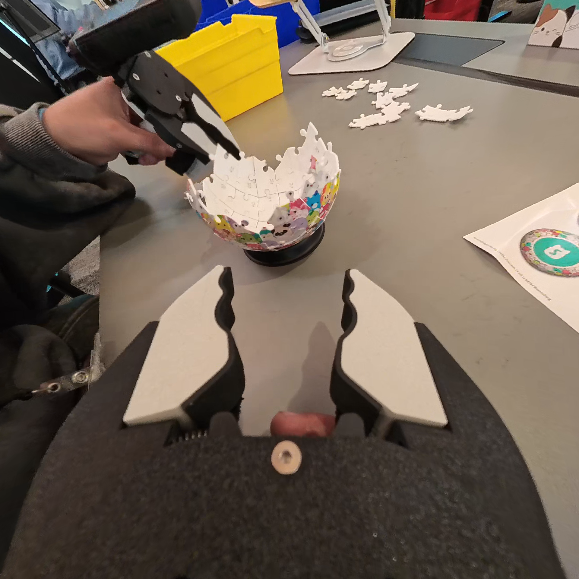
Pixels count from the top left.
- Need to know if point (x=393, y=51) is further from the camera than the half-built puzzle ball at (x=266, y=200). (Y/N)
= Y
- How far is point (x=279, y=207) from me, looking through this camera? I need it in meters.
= 0.165
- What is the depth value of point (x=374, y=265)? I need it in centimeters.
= 21.5
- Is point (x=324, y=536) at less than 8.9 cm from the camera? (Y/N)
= Y
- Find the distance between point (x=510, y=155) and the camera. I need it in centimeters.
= 24.8
